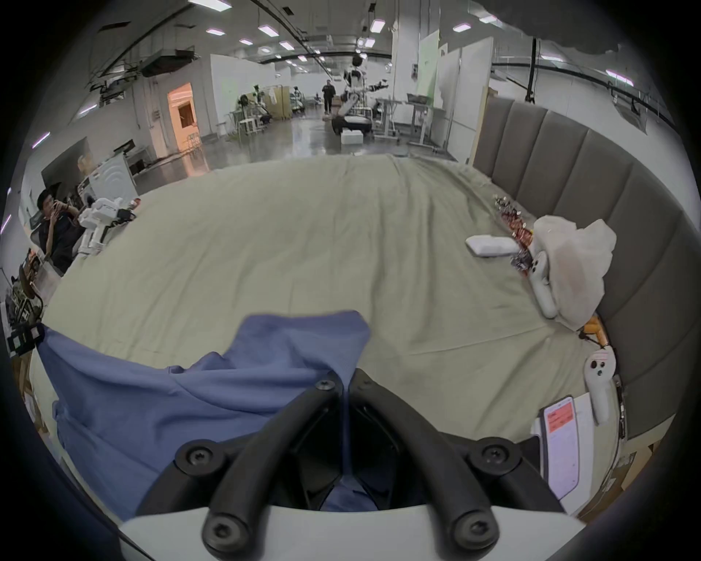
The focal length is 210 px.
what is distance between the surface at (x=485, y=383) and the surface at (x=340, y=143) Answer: About 339.2 cm.
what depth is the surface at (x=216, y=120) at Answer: About 387.7 cm.
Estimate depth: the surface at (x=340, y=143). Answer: About 273.6 cm.
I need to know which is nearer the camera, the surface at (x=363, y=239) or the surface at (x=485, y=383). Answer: The surface at (x=485, y=383).
